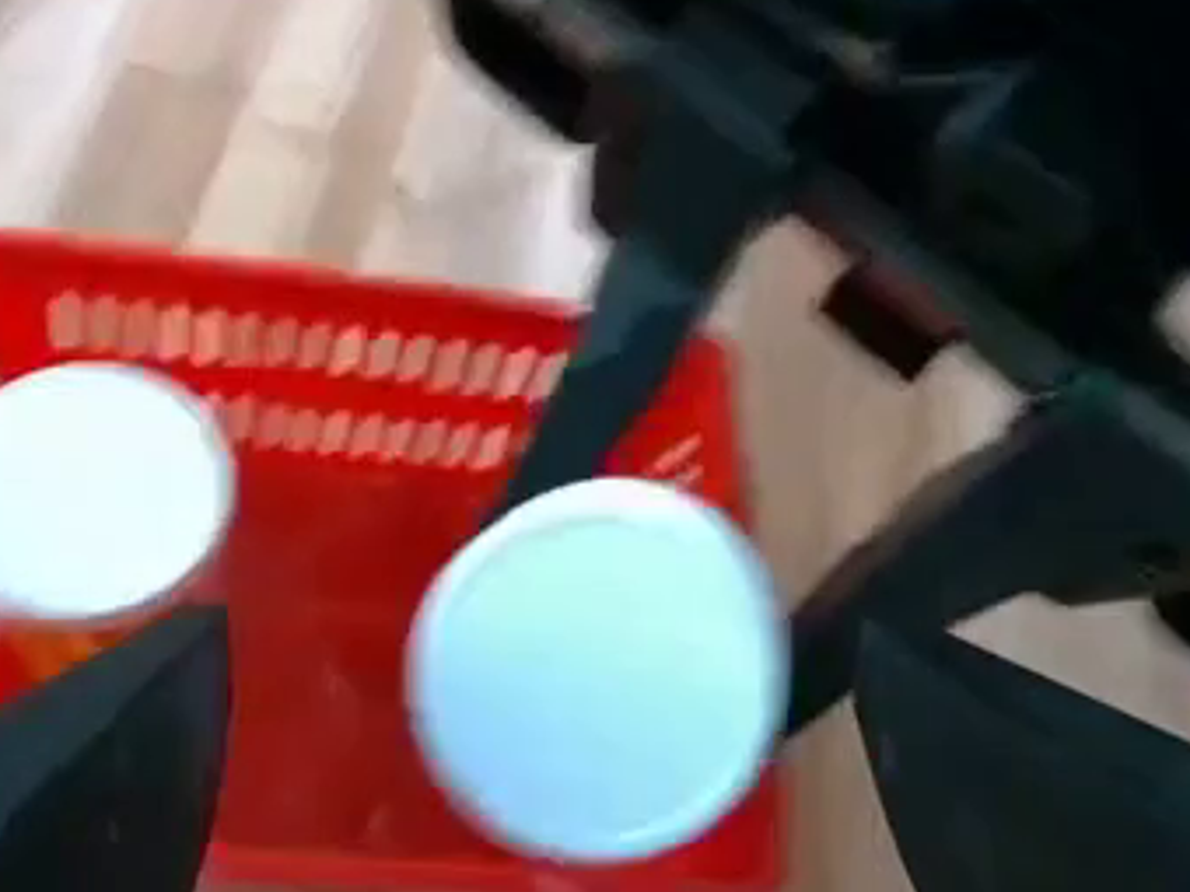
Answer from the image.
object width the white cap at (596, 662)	37 mm
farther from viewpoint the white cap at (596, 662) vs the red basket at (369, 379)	the red basket
